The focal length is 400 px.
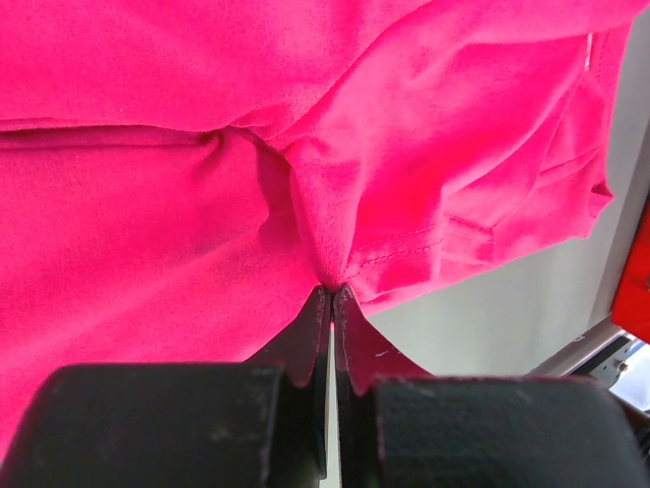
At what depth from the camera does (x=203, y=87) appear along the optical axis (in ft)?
0.349

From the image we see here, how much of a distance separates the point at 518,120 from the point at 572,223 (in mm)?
106

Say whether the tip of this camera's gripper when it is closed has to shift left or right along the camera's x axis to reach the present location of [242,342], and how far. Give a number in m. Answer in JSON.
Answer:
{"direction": "left", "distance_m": 0.037}

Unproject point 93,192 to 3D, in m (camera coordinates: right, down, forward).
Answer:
(-0.068, -0.015, 0.113)

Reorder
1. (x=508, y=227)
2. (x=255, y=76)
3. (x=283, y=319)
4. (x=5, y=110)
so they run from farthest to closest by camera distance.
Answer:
(x=508, y=227), (x=283, y=319), (x=255, y=76), (x=5, y=110)

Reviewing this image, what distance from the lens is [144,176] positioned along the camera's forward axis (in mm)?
119

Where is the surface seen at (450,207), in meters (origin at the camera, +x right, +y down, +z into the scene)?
(0.057, -0.018, 0.189)

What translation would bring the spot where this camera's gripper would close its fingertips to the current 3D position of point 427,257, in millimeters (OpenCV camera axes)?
(39, -14, 15)

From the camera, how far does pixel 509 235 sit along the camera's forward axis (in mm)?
228

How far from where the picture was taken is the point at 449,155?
0.558 ft

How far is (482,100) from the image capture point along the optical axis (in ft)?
0.567

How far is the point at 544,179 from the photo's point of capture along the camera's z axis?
0.212 m

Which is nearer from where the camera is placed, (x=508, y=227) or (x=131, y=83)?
(x=131, y=83)

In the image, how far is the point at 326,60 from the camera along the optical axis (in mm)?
120

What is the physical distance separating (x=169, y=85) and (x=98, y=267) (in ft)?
0.196

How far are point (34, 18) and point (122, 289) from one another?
0.247 ft

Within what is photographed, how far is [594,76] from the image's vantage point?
0.684 ft

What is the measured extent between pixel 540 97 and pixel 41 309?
0.212m

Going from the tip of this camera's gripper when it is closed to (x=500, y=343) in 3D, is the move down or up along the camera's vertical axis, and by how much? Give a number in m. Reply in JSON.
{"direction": "down", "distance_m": 0.055}

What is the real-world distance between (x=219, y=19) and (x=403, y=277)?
113 mm

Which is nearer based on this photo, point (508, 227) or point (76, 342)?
point (76, 342)

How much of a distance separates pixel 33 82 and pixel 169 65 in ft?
0.101

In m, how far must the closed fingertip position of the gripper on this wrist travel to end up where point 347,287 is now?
0.009

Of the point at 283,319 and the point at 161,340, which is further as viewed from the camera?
the point at 283,319

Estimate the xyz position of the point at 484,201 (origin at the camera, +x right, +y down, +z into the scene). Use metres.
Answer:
(0.076, -0.021, 0.195)

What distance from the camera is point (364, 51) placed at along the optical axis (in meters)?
0.129

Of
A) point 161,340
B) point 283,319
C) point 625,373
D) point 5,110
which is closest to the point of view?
point 5,110
